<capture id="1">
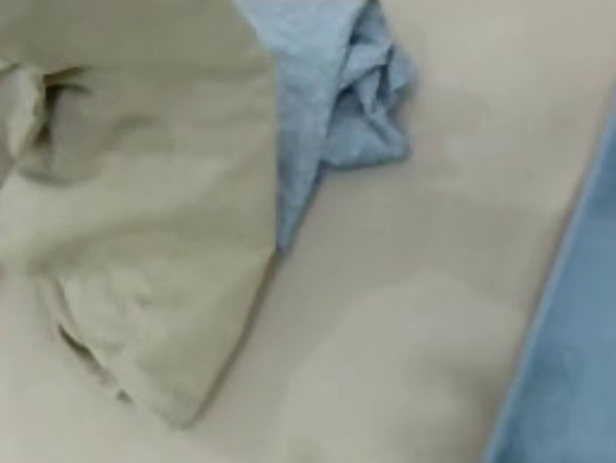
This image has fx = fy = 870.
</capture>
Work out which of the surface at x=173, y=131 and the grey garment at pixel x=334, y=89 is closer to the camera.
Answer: surface at x=173, y=131
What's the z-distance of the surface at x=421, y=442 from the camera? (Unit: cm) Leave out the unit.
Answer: 46.3
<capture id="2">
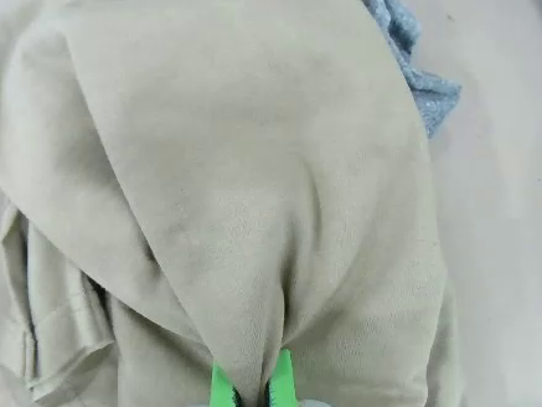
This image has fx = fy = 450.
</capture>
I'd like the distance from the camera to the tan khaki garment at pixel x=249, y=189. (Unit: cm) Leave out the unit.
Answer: 13.0
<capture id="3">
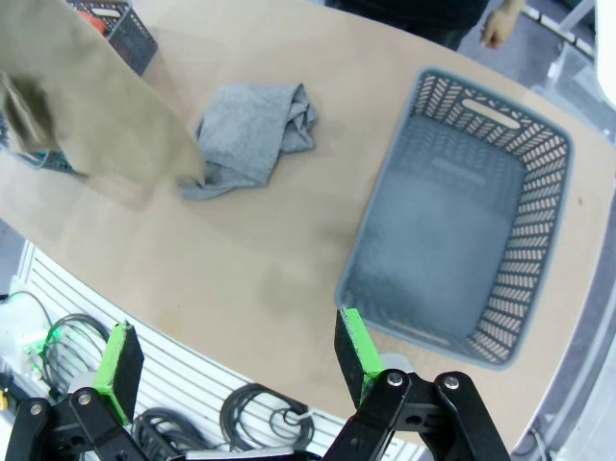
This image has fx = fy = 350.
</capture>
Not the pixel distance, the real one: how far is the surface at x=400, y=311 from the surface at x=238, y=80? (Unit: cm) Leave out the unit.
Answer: 42.3
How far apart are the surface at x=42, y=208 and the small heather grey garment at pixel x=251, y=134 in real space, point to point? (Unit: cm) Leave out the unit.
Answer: 44.8
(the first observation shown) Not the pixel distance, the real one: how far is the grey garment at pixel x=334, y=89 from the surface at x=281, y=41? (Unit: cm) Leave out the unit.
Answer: 4.4
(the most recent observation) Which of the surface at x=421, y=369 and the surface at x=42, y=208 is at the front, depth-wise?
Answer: surface at x=421, y=369
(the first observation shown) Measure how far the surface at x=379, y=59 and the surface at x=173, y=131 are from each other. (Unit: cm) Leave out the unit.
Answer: 12.7
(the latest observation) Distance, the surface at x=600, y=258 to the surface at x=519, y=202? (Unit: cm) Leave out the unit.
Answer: 127.2
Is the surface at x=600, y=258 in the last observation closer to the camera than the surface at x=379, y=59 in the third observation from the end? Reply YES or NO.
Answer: NO
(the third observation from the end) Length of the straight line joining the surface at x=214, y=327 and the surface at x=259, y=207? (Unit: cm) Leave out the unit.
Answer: 6.9
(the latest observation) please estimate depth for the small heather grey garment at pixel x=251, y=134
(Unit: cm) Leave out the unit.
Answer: 46.3
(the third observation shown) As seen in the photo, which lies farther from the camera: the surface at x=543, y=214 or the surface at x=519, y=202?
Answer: surface at x=519, y=202
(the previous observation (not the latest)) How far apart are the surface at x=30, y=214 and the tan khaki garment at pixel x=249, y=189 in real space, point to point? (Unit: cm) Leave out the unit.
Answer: 7.5
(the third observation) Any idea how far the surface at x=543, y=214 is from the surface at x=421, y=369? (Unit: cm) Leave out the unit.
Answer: 26.9
